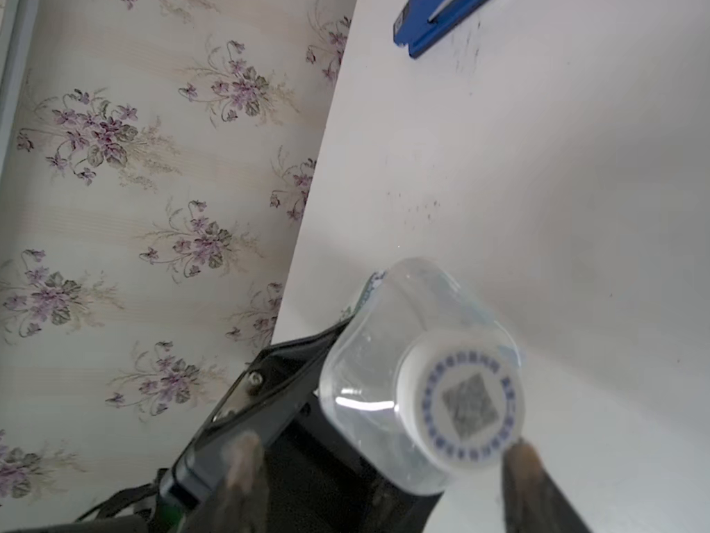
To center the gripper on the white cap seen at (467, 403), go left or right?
right
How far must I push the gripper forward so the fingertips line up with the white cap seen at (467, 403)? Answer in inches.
0.8 inches
